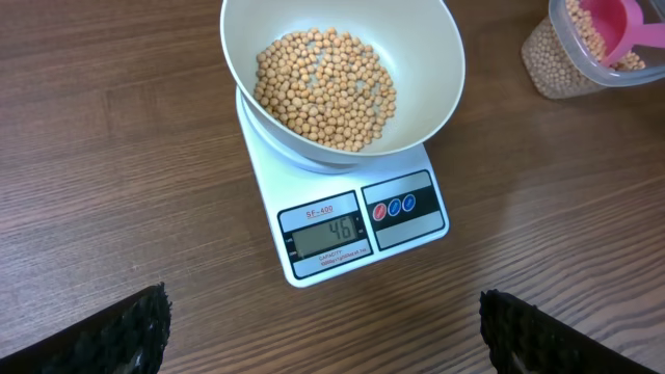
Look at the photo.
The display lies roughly 7 in from the fingertips.
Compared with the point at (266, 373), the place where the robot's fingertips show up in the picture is higher.
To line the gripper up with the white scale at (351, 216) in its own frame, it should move 1 in right and 3 in down.
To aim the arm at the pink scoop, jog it 11 in right and 3 in up.
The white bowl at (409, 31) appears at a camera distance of 11 in.
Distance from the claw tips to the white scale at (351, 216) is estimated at 7 in.
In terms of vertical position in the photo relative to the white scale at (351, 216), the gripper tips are further down.
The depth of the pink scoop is 13 in.
